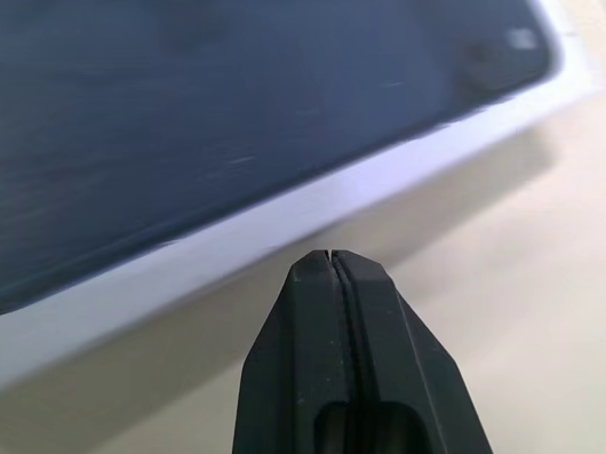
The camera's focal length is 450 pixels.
Q: How far does the camera sit from the spot at pixel (248, 161)? Measure in centimetres. Use a full sentence.
A: In this image, the depth of the spot at pixel (248, 161) is roughly 8.9 centimeters.
Q: Work out how far the spot at pixel (443, 141) is from the camera's viewpoint. Measure in centimetres. Use a full sentence.
A: The camera's distance to the spot at pixel (443, 141) comes out to 11.0 centimeters.
Q: Let me know the depth of the spot at pixel (440, 408). Measure in centimetres. Use a full sentence.
A: The estimated depth of the spot at pixel (440, 408) from the camera is 6.0 centimeters.
Q: Which object lies further away from the lens, the spot at pixel (397, 149) or the spot at pixel (471, 218)? Use a full sentence.
A: From the camera's viewpoint, the farther of the spot at pixel (397, 149) and the spot at pixel (471, 218) is the spot at pixel (471, 218).
